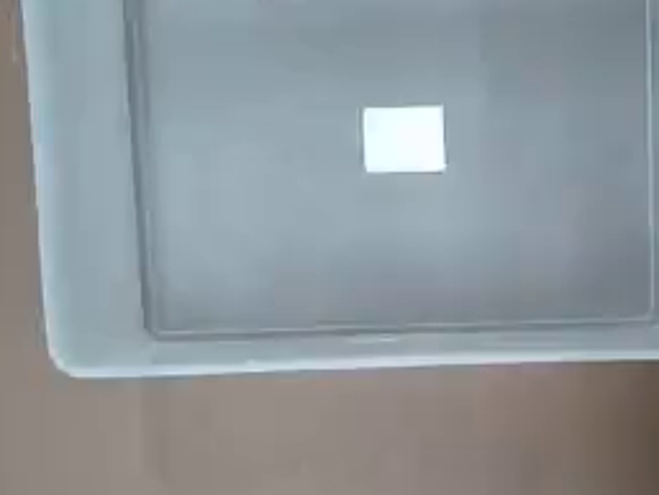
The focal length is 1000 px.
The depth of the point at 473,416 is 22.4 inches.
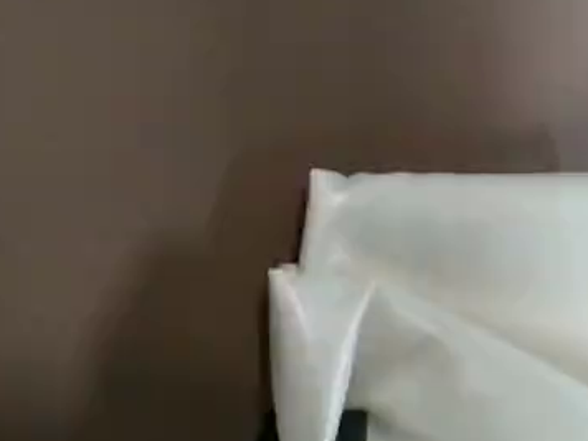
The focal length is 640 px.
The depth of the point at 436,319 is 6.2 inches.
